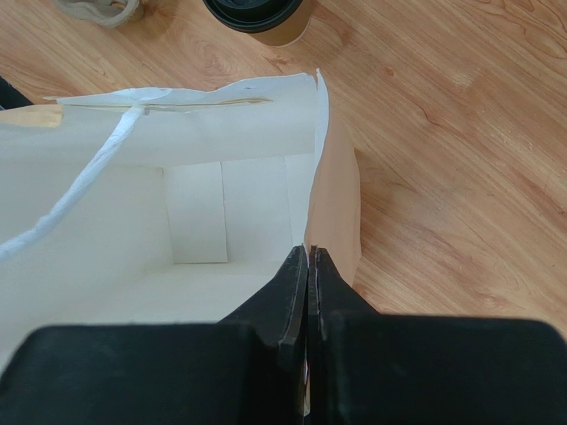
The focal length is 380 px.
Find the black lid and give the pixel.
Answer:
(250, 9)

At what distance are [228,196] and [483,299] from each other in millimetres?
278

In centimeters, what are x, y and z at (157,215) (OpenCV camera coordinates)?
(-13.2, 0.3, 41.0)

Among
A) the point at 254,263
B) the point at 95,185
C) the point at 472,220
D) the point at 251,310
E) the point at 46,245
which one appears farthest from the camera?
the point at 254,263

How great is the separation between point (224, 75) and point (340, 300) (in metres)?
0.356

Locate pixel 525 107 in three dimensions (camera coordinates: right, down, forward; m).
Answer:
(0.223, -0.097, 0.333)

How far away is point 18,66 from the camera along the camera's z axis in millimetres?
455

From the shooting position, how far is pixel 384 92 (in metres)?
0.362

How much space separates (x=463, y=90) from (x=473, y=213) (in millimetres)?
117

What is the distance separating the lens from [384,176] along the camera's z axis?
14.58 inches

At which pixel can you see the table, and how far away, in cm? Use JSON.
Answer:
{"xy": [512, 133], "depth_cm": 33.8}

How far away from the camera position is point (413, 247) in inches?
14.60

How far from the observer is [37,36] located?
44.5 centimetres

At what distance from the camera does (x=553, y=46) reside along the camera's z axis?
0.322 m

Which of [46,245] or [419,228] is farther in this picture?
[419,228]

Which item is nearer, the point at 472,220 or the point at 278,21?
the point at 278,21

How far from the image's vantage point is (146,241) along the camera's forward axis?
389mm

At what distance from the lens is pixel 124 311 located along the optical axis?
30.3 cm

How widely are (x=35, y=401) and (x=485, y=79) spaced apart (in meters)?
0.395
